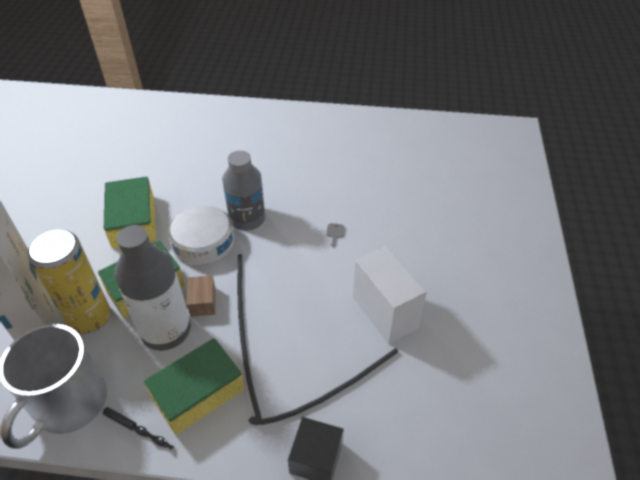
Q1. Of the sponge at x=128, y=207 and the can at x=70, y=280, which one is farther from the camera?
A1. the sponge

Q2. Does the surface at x=564, y=134 or the surface at x=477, y=391 sit farther from the camera?
A2. the surface at x=564, y=134

Q3. What is the Euclidean distance between the sponge at x=128, y=207 and the can at x=70, y=280?
A3. roughly 7.2 inches

Q4. Let me know the depth of the surface at x=344, y=242.
A4. roughly 31.3 inches

Q5. Quick one: depth of the surface at x=28, y=266?
A5. roughly 25.6 inches

